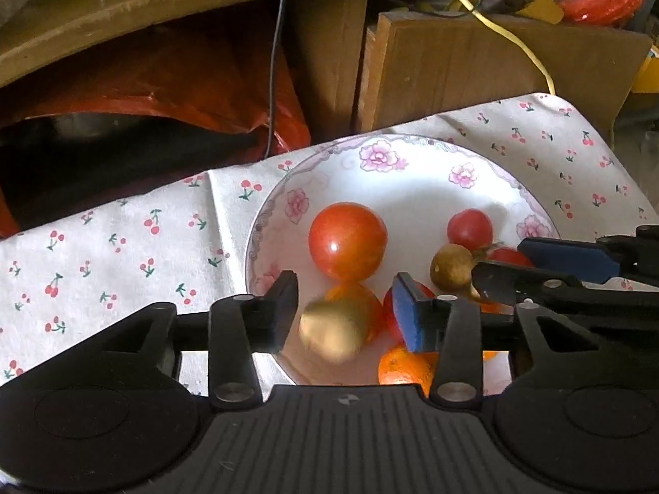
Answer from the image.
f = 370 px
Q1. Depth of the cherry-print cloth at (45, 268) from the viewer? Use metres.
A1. 0.202

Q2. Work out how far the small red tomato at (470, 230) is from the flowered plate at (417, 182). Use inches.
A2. 2.2

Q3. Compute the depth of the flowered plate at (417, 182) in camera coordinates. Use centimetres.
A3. 25.2

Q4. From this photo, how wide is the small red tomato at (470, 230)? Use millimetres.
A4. 29

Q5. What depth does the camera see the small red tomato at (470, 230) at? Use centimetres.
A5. 21.3

